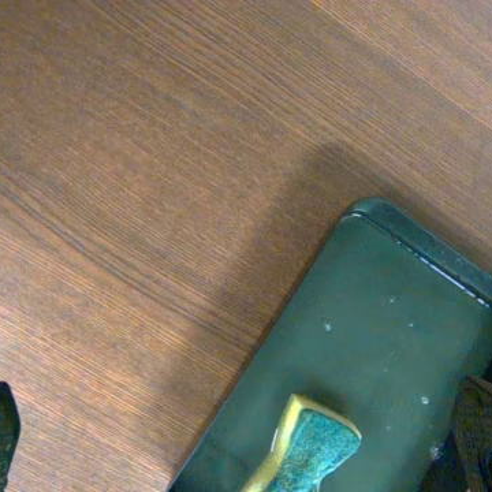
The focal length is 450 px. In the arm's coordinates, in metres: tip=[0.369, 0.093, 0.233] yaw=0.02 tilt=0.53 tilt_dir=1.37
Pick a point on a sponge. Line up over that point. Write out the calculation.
Sponge: pixel (317, 438)
Where the gripper would land: (195, 311)
Gap right in the image ≈ 0.086 m
Gap up in the image ≈ -0.088 m
Image right, in the arm's axes = (cos(yaw), sin(yaw)) = (cos(0.02), sin(0.02)) = (1.000, 0.020)
Image up, in the arm's axes = (-sin(yaw), cos(yaw)) = (-0.020, 1.000)
Move = gap right × image right + gap up × image up = 0.086 × (1.000, 0.020) + (-0.088) × (-0.020, 1.000) = (0.088, -0.086) m
New position = tip + move = (0.369, 0.093) + (0.088, -0.086) = (0.457, 0.007) m
Distance to move = √(0.088² + (-0.086)²) = 0.123 m
Already lined up (within 0.02 m)? 0.123 ≥ 0.02, so no
